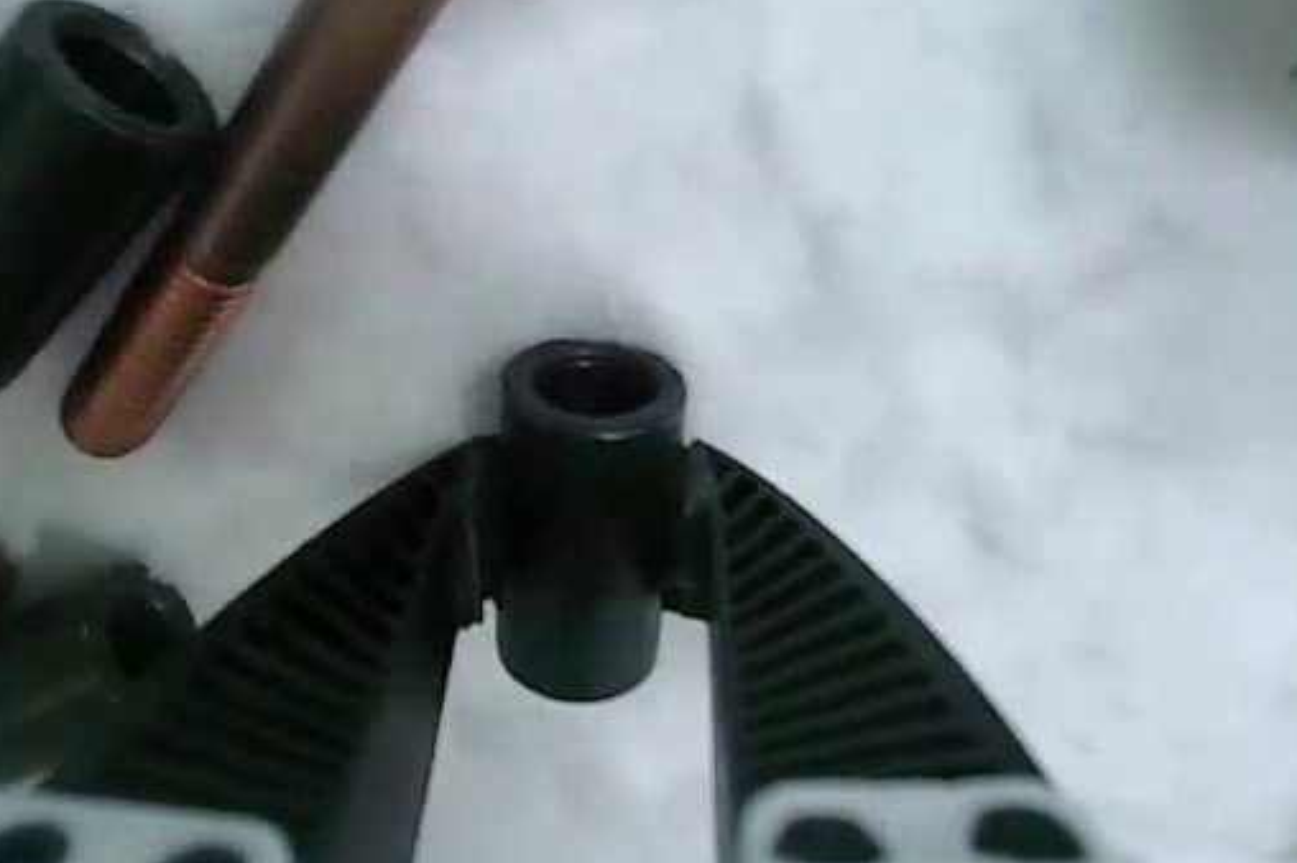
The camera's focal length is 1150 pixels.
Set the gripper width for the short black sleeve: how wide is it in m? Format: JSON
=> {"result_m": 0.019}
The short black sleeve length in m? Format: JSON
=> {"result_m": 0.041}
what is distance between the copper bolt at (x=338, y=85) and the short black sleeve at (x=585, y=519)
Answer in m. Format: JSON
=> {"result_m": 0.049}
